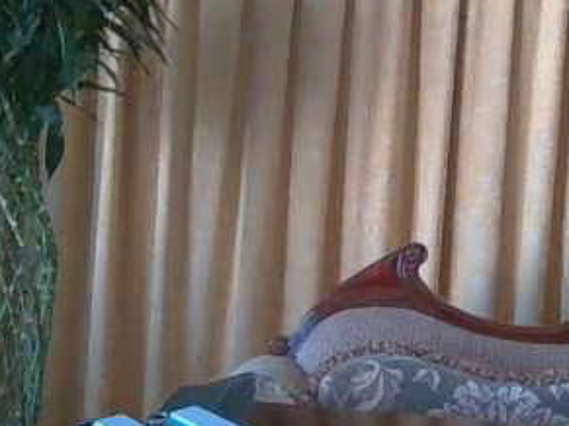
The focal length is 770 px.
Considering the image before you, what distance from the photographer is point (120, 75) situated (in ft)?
8.372

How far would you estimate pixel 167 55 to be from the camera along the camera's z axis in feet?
8.331

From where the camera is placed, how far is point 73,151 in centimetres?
258.2

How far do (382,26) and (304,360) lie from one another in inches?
44.25

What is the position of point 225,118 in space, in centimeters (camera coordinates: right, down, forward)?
(-17.9, -30.3, 250.8)

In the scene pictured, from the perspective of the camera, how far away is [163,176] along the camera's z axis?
8.309 ft

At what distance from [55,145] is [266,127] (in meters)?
0.669

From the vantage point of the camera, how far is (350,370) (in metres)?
1.631

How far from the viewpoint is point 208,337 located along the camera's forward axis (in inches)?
100.32

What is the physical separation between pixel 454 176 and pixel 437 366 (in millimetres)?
887

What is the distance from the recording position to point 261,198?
2506 millimetres

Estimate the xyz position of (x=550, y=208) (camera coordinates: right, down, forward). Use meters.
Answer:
(0.822, -0.015, 2.293)

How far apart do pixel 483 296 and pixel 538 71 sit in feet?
2.350

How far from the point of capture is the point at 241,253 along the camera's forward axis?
8.295 feet

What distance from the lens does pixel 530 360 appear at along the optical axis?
1689 mm

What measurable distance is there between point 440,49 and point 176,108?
86.0cm

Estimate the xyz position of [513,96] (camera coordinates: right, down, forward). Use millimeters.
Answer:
(712, -363, 2321)

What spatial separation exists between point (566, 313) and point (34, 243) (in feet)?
4.996
